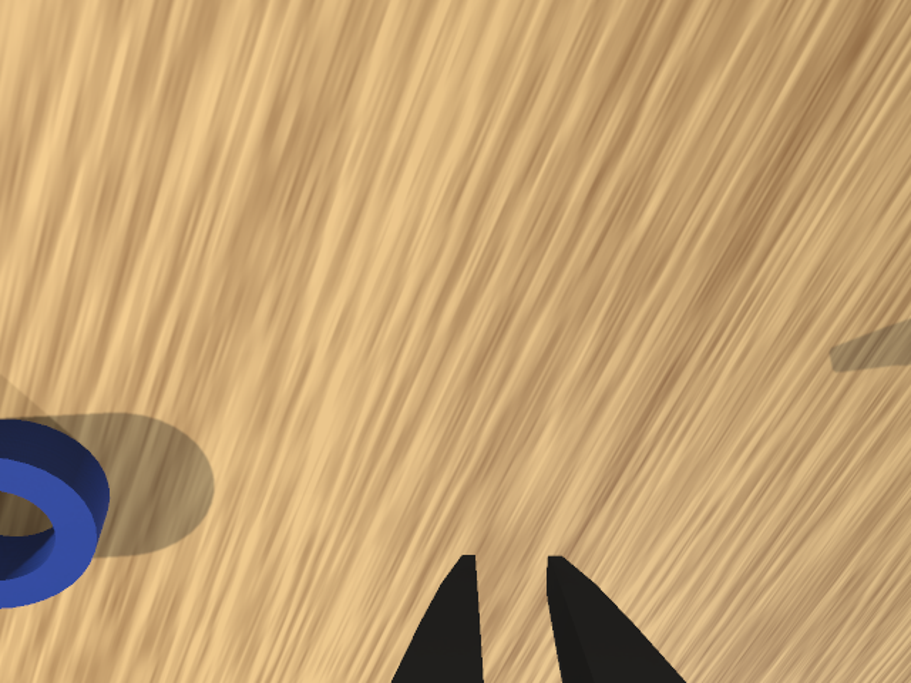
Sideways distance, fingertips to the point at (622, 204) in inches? 1.5 to the right
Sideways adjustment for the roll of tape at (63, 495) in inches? 4.8 to the left
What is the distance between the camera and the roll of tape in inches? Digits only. 7.8
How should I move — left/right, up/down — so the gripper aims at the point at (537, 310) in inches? 0.5 to the right and 1.8 up
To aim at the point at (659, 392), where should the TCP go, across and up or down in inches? 2.4 to the right and 0.6 up
